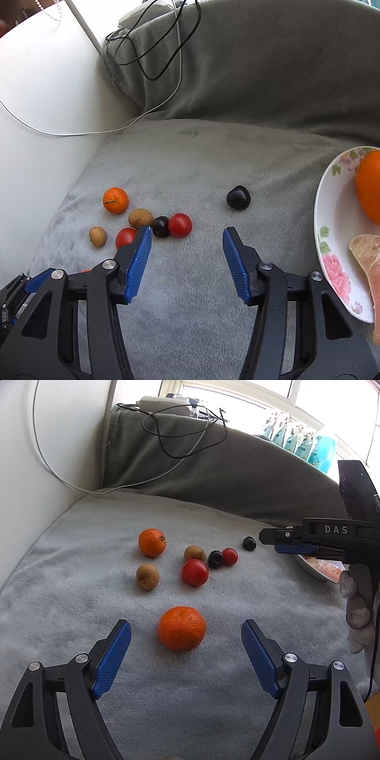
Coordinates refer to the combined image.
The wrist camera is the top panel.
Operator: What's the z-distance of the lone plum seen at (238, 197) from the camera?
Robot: 17.5 centimeters
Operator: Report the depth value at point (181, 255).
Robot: 17.7 centimeters
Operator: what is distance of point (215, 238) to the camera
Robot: 17.5 centimeters
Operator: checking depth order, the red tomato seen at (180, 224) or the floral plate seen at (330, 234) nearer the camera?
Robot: The floral plate
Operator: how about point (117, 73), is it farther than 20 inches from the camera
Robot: No
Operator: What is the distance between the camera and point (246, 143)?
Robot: 22.8 centimeters
